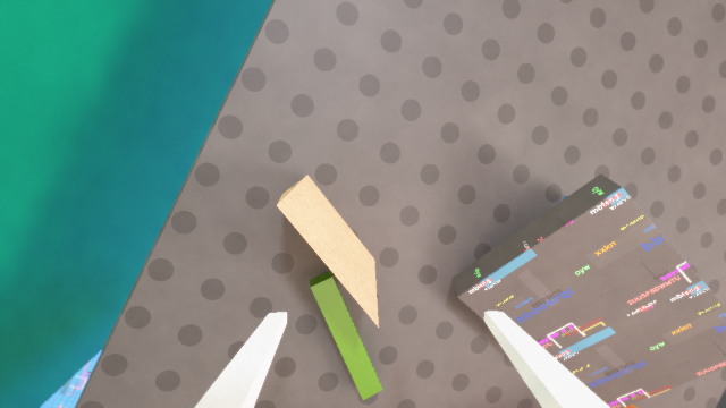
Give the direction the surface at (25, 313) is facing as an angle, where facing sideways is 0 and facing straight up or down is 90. 0 deg
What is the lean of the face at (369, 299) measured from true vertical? 15 deg
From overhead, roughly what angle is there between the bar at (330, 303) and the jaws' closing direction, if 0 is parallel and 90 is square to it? 68 deg
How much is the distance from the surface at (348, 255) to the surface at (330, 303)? 2 inches
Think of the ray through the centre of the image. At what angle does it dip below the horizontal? 77 deg
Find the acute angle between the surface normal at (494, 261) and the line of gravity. 90 deg
